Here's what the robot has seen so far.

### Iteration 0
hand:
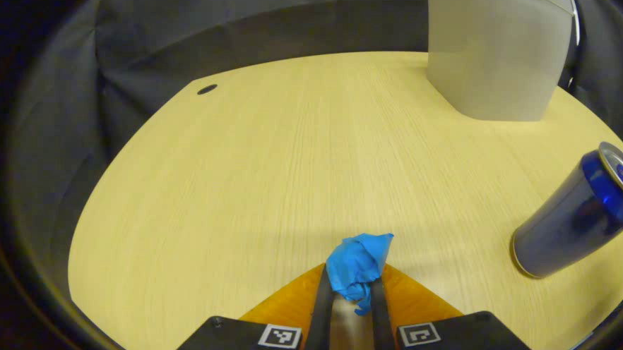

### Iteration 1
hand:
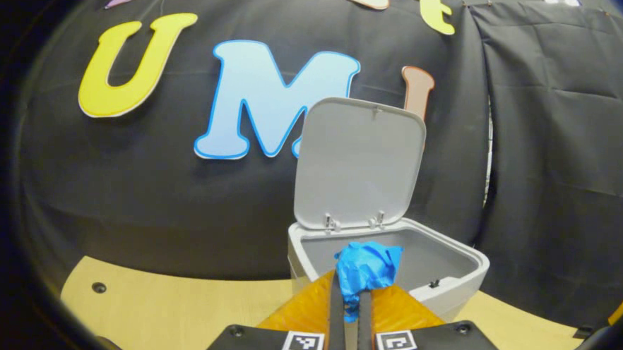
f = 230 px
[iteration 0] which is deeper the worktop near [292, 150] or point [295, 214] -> Looks like the worktop near [292, 150].
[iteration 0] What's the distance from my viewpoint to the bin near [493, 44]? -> The camera is 155 millimeters from the bin near [493, 44].
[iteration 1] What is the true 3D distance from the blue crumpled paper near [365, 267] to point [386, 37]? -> The distance is about 641 millimeters.
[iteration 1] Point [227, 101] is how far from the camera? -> I'd estimate 472 millimeters.
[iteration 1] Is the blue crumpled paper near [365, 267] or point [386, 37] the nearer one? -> The blue crumpled paper near [365, 267] is closer to the camera.
